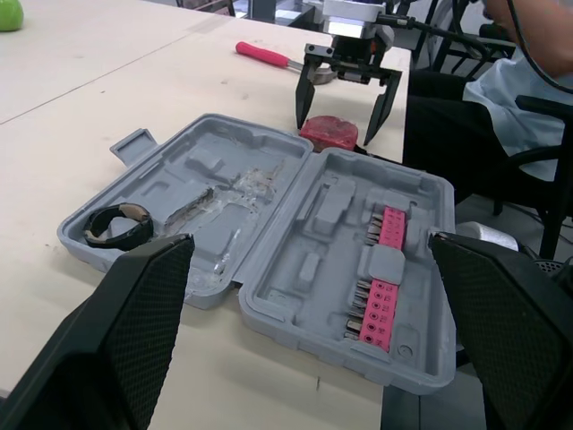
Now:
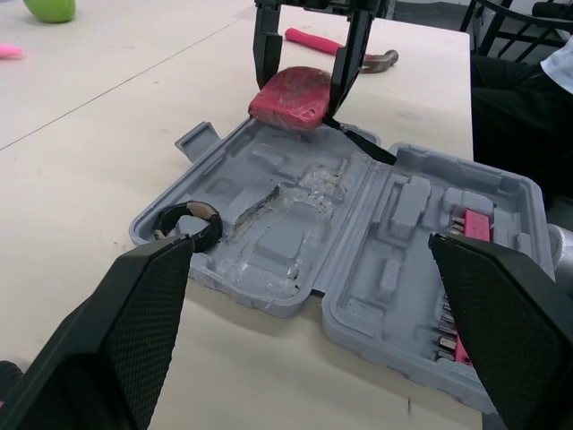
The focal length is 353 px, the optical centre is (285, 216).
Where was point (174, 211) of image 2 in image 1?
[106, 213]
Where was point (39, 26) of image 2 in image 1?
out of view
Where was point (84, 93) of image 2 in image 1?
[26, 101]
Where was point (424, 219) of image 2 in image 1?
[348, 217]
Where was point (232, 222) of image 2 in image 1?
[162, 222]
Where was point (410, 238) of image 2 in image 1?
[333, 234]
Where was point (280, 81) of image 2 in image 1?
moved
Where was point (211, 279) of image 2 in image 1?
hidden
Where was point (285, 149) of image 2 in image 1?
[223, 154]
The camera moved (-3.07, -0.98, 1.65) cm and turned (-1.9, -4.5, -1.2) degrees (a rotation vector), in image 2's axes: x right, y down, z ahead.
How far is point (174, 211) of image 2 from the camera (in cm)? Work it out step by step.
Match in image 1: (106, 213)
Lens distortion: small
Without the rotation = (106, 213) rotated by (1.9, 4.5, 1.2) degrees = (140, 198)
Parallax in x = 140 − 174 = -34 px
Pixels from centre = 140 − 285 = -145 px
Depth = (focal length × move right − pixels from centre × move ahead) ÷ parallax = (353 × (-3.07) − (-145) × 1.65) ÷ (-34) = (-1083.71 − (-239.25)) ÷ (-34) = -844.46 ÷ (-34) = 24.8 cm
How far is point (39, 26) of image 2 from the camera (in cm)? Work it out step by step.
Match in image 1: out of view, so can't triangulate
Estimated depth ≈ 54.3 cm
